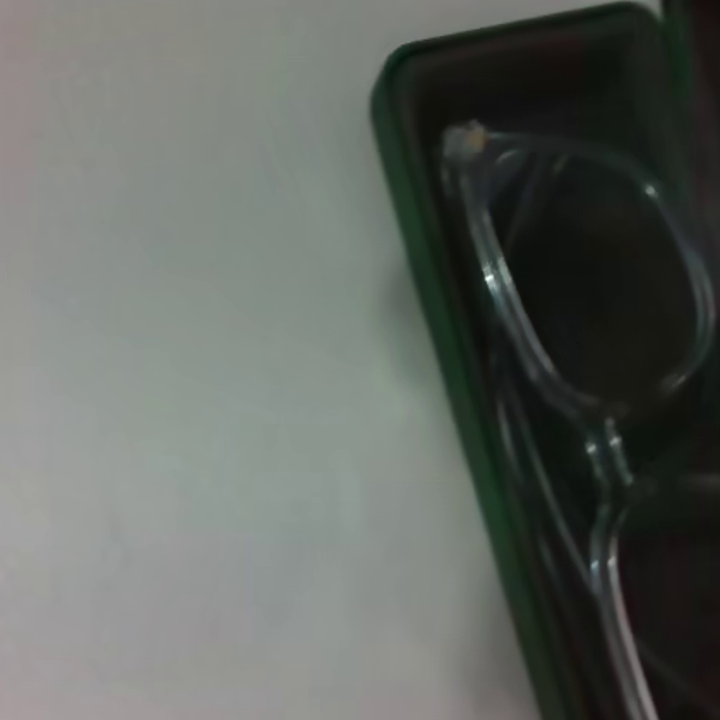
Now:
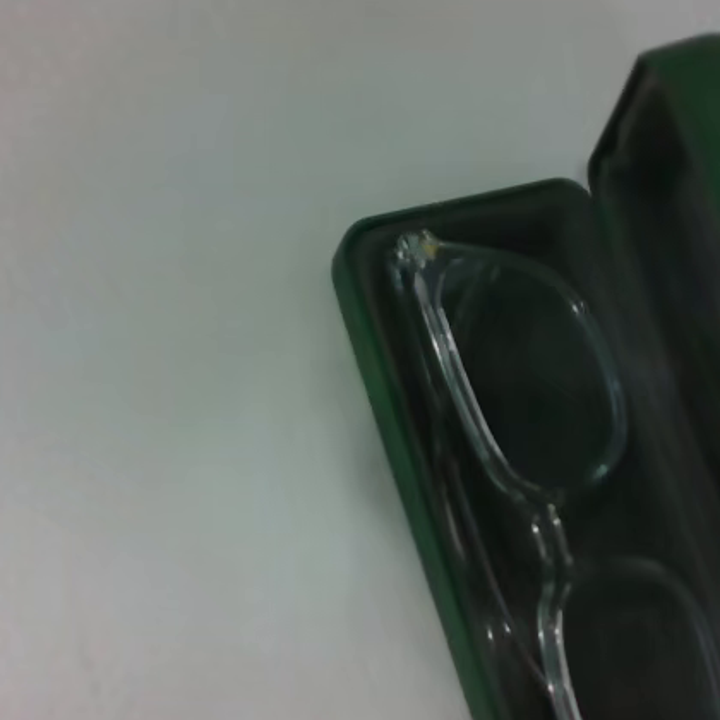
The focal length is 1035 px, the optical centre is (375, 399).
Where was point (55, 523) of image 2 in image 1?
[64, 422]
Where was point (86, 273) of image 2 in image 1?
[87, 146]
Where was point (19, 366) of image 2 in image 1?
[18, 251]
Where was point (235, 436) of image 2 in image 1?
[255, 326]
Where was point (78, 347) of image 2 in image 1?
[81, 229]
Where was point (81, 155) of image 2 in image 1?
[76, 11]
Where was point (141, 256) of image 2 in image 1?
[146, 126]
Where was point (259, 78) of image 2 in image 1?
out of view
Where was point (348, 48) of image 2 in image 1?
out of view
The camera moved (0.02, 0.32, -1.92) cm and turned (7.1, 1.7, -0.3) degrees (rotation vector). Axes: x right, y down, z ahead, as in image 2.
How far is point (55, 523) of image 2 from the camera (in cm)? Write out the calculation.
Match in image 1: (64, 422)
Lens distortion: small
With the camera's turn undone = (64, 422) rotated by (-7.1, -1.7, 0.3) degrees = (26, 550)
Shift in x = 26 − 55 = -29 px
Pixels from centre = 26 − 375 = -349 px
Depth = (focal length × move right − pixels from centre × move ahead) / shift = (1035 × 0.02 − (-349) × (-1.92)) / (-29) = (20.7 − 670.08) / (-29) = -649.38 / (-29) = 22.4 cm
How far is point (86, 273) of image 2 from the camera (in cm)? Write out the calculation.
Match in image 1: (87, 146)
Lens distortion: small
With the camera's turn undone = (87, 146) rotated by (-7.1, -1.7, 0.3) degrees = (61, 275)
Shift in x = 61 − 86 = -25 px
Pixels from centre = 61 − 375 = -314 px
Depth = (focal length × move right − pixels from centre × move ahead) / shift = (1035 × 0.02 − (-314) × (-1.92)) / (-25) = (20.7 − 602.88) / (-25) = -582.18 / (-25) = 23.3 cm
